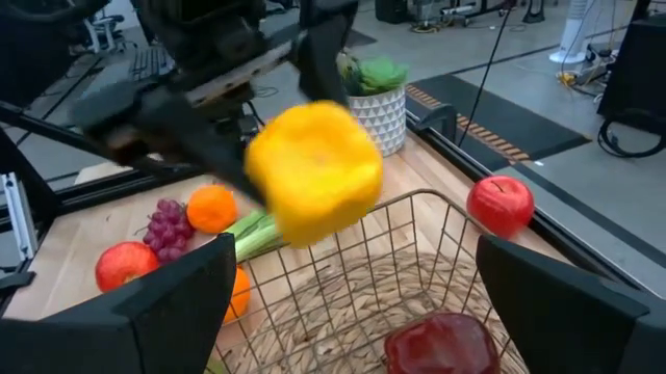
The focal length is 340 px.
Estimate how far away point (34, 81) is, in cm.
370.5
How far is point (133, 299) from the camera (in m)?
0.063
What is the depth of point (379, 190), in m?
0.189
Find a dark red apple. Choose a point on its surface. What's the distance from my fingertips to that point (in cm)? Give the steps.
Where the fingertips would meet: at (362, 246), depth ≈ 10.9 cm
Dark red apple: at (442, 348), depth ≈ 27.2 cm
Ahead = object depth - fingertip depth = 27.2 - 10.9 = 16.3 cm
Right of the fingertips ≈ 8.1 cm
Down from the fingertips ≈ 11.1 cm
Distance = sqrt(ahead^2 + right^2 + down^2) = sqrt(16.3^2 + 8.1^2 + 11.1^2) = 21.3 cm
